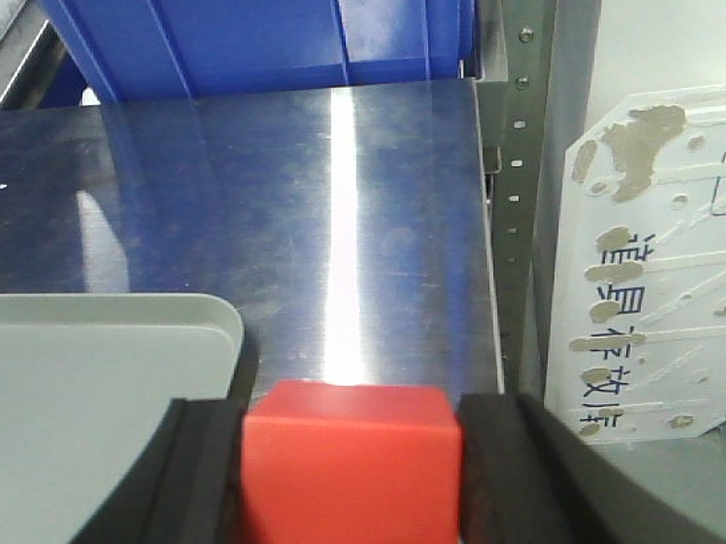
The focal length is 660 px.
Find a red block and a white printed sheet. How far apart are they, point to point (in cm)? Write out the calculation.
Red block: at (350, 498), depth ≈ 9.9 cm
White printed sheet: at (669, 260), depth ≈ 86.0 cm
Offset across the image ≈ 41.5 cm
Depth offset = 86.0 − 9.9 = 76.1 cm
Total distance = √(offset across the image² + depth offset²) = √(41.5² + 76.1²) = 86.7 cm
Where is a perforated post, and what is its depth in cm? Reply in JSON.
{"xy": [523, 164], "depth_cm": 72.0}
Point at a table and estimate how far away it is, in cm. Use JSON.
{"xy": [325, 193], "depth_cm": 42.8}
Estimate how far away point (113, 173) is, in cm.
48.2
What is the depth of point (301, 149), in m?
0.467
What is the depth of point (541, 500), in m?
0.089
